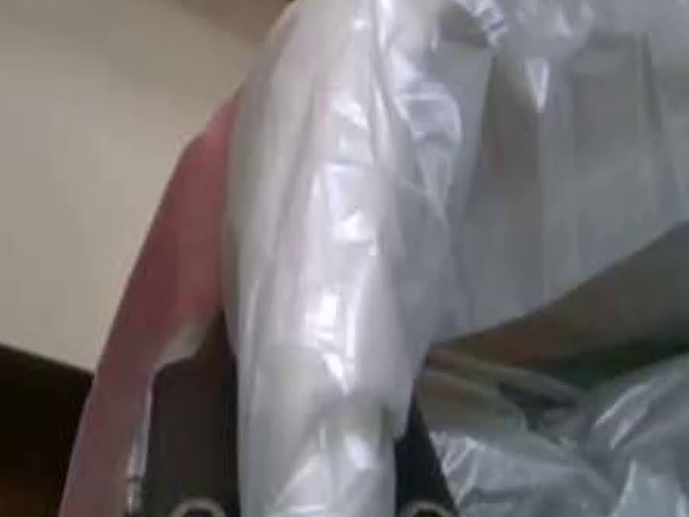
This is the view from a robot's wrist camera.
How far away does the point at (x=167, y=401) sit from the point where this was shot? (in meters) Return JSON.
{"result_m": 0.117}
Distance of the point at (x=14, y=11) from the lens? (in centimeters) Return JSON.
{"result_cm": 24.8}
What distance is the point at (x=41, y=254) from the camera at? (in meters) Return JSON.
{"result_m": 0.285}
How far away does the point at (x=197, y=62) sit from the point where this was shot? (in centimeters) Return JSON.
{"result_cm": 28.0}
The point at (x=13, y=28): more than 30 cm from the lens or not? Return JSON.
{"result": false}
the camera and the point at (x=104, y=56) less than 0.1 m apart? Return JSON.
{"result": false}
